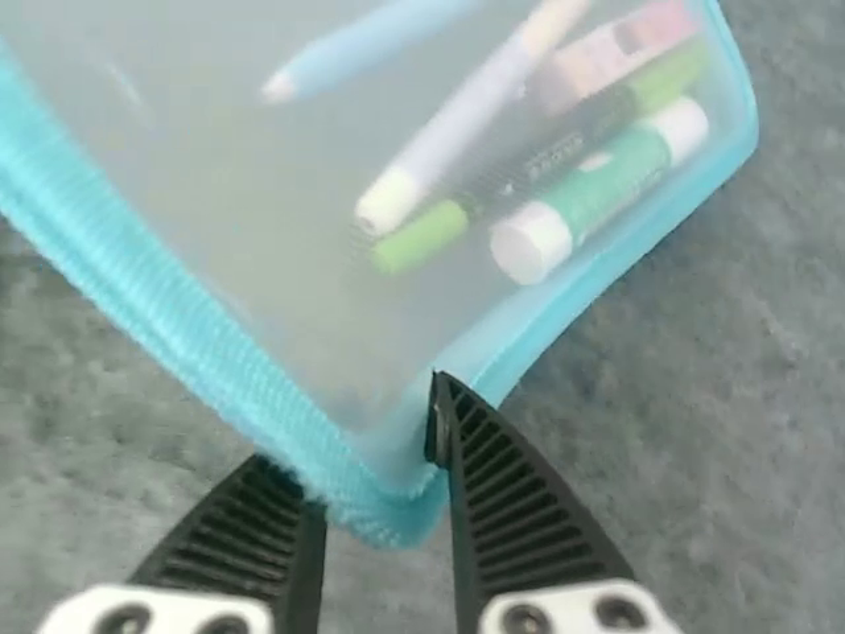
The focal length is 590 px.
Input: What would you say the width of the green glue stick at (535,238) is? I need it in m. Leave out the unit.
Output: 0.019
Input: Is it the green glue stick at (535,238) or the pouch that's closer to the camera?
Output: pouch
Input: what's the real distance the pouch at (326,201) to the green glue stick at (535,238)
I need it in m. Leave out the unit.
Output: 0.063
